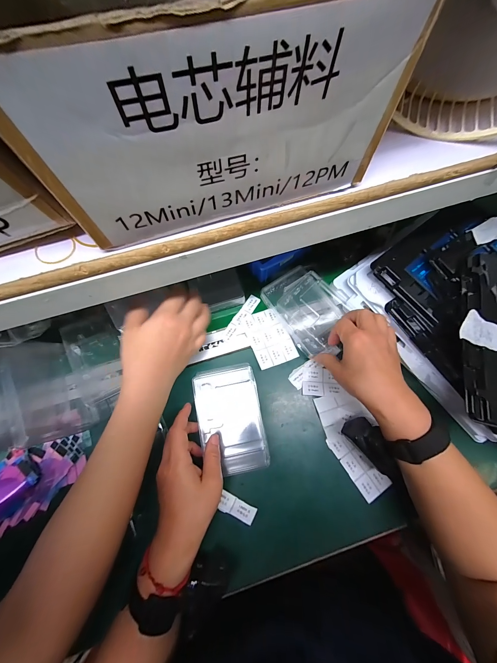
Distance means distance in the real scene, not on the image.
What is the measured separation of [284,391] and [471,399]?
0.224 meters

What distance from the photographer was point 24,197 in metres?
0.155

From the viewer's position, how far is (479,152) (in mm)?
227

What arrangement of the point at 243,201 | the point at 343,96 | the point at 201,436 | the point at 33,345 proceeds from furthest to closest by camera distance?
the point at 33,345 → the point at 201,436 → the point at 243,201 → the point at 343,96

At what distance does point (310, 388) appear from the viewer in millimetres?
384

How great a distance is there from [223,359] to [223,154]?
0.293m

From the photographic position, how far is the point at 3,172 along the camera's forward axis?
14.2 cm

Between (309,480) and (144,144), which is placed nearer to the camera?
(144,144)

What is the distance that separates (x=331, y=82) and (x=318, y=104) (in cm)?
1.0

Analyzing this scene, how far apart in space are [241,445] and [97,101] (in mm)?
400

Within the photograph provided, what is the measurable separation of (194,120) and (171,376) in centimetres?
23.5

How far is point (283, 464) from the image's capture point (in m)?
0.359

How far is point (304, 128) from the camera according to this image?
152mm

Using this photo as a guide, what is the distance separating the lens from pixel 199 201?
175mm

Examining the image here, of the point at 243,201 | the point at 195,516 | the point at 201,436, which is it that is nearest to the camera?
the point at 243,201

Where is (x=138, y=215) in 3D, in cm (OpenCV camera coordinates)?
(-7.5, -7.9, 17.1)

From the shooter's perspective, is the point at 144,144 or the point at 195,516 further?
the point at 195,516

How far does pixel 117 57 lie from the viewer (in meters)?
0.098

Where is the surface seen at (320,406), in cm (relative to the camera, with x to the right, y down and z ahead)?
(10.9, 11.3, 37.8)

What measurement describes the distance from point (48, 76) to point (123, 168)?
0.142 ft

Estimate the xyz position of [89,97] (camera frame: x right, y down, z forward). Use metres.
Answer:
(-0.068, -0.100, 0.107)

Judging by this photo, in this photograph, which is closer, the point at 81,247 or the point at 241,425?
the point at 81,247

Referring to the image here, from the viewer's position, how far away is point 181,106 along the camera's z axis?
4.73 inches
